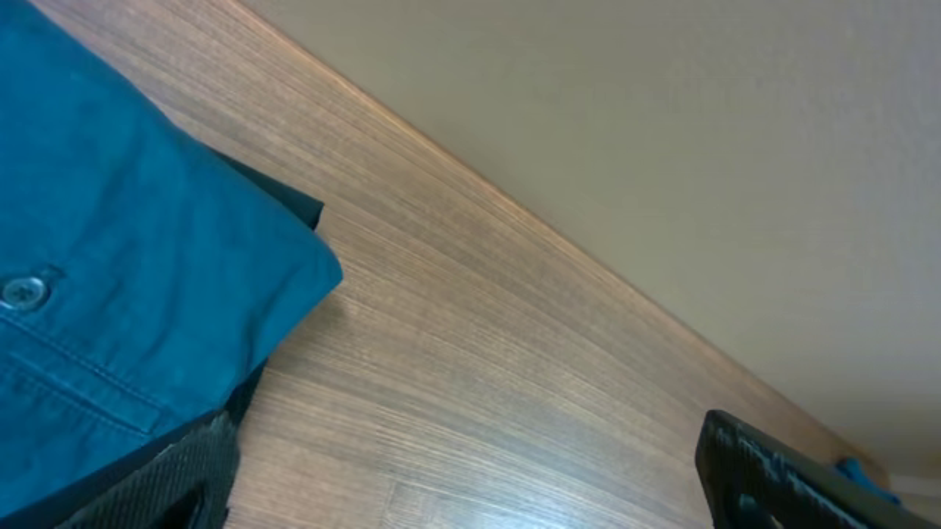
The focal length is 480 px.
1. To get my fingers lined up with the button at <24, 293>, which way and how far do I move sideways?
left: 17.7 centimetres
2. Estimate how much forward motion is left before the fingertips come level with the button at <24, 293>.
9.2 centimetres
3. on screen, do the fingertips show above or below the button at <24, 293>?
below
